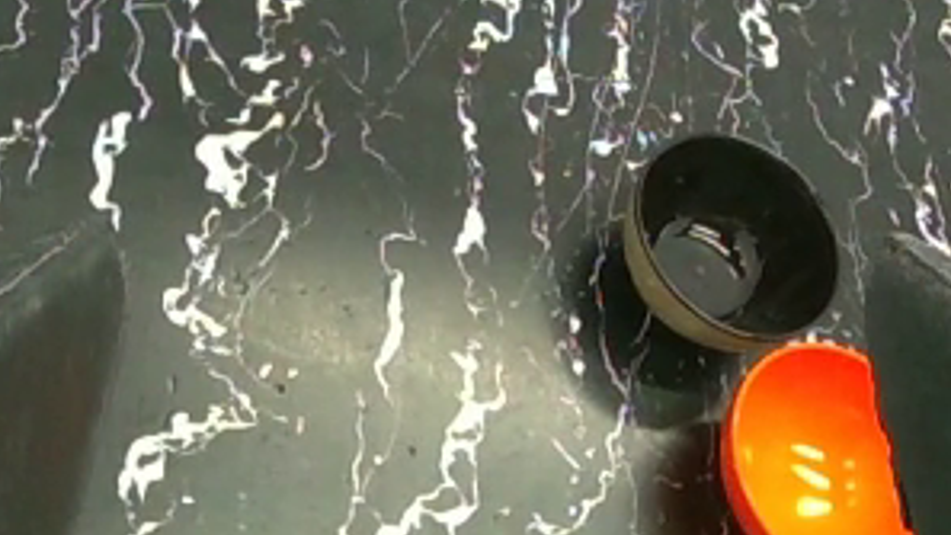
The direction the red-orange bowl at (802,440) must move sideways to be horizontally centred in the image is left.
The position of the black bowl at (731,248), relative to the red-orange bowl at (802,440) in the camera's left/right, up/down and forward/back directions, is 23 millimeters left, 83 millimeters up and 61 millimeters forward.
